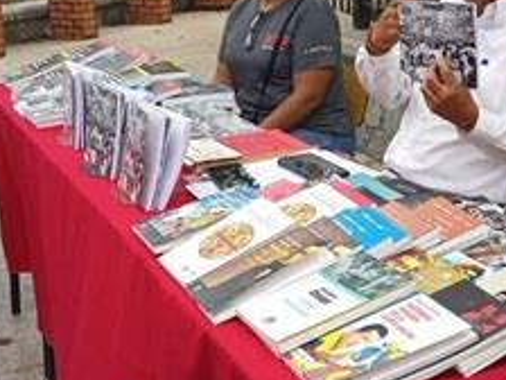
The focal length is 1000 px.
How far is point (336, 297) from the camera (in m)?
1.706
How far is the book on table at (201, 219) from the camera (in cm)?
218.8
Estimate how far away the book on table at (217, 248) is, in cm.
201.0
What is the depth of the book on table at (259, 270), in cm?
186.1
